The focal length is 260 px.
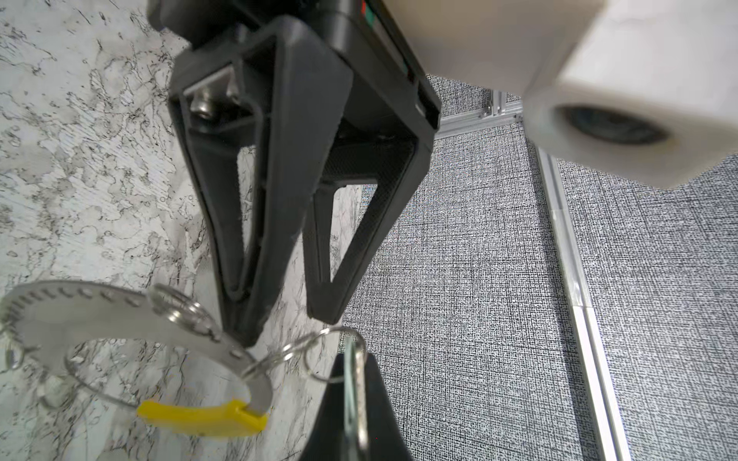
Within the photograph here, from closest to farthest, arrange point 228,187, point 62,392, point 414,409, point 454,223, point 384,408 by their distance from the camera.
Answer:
point 384,408, point 228,187, point 62,392, point 414,409, point 454,223

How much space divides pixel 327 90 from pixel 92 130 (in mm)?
296

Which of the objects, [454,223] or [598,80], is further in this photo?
[454,223]

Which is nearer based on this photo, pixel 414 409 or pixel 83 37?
pixel 83 37

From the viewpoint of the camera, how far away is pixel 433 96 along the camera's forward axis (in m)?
0.113

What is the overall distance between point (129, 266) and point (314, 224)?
245 mm

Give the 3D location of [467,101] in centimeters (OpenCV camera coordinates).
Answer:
(31.0, -31.8, 72.9)

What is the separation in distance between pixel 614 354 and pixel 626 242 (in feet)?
0.660

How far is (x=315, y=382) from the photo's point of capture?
1.655 feet

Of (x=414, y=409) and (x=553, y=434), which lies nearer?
(x=553, y=434)

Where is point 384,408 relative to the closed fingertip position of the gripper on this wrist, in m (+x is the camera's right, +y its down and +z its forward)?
(0.008, -0.005, -0.027)

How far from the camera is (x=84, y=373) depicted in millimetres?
219

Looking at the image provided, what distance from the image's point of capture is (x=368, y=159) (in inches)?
4.50

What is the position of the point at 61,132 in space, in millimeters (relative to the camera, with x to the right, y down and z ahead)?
(-250, -70, 217)

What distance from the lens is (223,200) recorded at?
88 mm

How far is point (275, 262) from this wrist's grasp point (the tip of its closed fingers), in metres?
0.051

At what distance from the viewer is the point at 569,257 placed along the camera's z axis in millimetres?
491

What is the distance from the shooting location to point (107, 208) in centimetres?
24.0

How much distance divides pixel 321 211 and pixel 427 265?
559 millimetres

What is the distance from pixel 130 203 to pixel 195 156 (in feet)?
0.801

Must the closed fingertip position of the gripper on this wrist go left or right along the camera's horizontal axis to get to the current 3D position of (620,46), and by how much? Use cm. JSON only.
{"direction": "right", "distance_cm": 4.4}

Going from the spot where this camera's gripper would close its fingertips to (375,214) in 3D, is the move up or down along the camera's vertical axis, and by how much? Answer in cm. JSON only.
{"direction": "up", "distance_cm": 5.3}

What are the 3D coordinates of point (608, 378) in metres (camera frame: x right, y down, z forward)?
(0.389, 0.229, 0.400)

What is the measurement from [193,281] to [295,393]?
27.1 centimetres

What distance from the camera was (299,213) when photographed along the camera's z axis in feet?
0.228

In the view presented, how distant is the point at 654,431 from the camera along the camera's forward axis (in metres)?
0.381

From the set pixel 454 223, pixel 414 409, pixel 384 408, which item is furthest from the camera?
pixel 454 223
